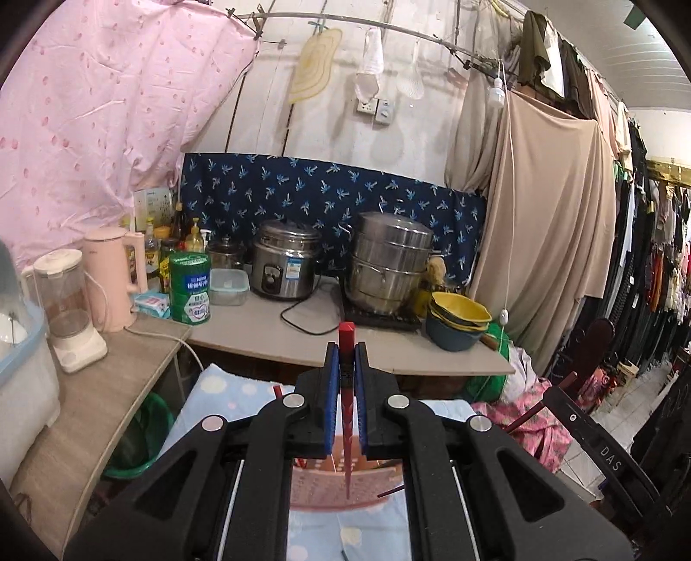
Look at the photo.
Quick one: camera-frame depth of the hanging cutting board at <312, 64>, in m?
around 0.799m

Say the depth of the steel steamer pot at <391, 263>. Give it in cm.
around 82.5cm

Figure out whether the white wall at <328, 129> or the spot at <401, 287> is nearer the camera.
the spot at <401, 287>

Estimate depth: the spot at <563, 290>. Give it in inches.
around 40.0in

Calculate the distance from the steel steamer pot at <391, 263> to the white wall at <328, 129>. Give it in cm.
around 73.3cm

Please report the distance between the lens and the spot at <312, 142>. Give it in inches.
around 43.4in

